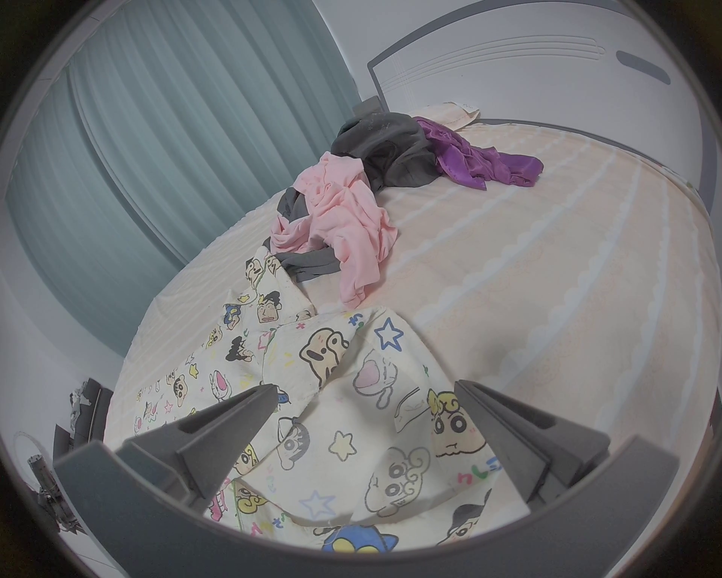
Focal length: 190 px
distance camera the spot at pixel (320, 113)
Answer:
1.062m, roughly.
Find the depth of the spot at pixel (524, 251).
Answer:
Around 0.161m.
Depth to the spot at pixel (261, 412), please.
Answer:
0.072m, roughly.
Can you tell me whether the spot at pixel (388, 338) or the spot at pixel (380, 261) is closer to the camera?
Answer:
It looks like the spot at pixel (388, 338) is nearer.
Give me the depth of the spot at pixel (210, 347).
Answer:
Close to 0.244m.
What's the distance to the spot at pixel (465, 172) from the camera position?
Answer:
0.265m, roughly.
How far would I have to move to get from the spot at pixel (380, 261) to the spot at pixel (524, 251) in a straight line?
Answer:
Just about 0.159m.
